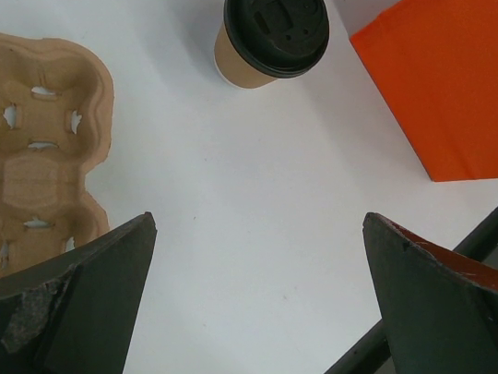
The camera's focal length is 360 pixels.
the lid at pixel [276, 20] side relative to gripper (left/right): right
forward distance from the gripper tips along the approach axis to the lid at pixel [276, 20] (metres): 0.18
